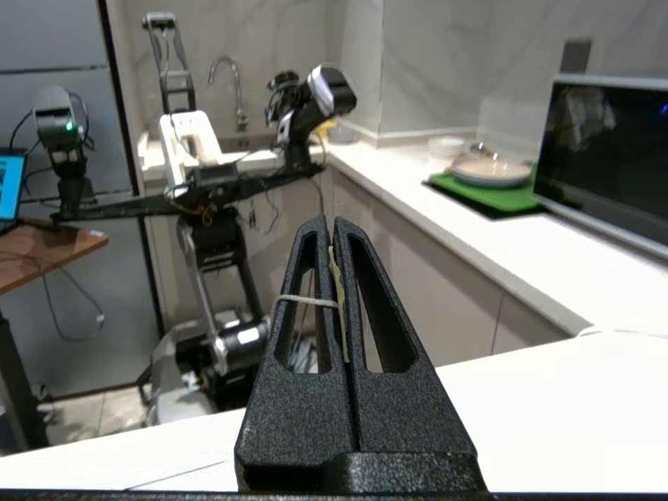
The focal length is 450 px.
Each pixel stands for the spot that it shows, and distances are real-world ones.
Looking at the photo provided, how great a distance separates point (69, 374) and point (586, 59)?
6.707ft

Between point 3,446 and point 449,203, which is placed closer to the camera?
point 449,203

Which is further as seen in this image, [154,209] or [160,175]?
[160,175]

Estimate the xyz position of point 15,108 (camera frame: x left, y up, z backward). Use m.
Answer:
(0.976, 0.438, -1.302)

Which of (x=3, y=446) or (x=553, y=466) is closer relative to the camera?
(x=553, y=466)

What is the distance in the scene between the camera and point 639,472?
1.422 feet

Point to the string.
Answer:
(297, 299)

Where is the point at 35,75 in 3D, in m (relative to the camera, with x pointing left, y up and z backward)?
(0.896, 0.528, -1.283)

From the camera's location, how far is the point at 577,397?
0.520m

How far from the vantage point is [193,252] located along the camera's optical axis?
1.314 metres

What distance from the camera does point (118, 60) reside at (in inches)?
53.35

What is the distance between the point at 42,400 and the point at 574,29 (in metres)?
2.188

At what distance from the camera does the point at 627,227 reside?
84.2cm

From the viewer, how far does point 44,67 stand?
4.204ft

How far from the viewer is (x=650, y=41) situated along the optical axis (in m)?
1.127

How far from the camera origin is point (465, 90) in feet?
5.586

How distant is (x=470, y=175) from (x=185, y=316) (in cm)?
125.0

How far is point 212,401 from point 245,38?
1.528m
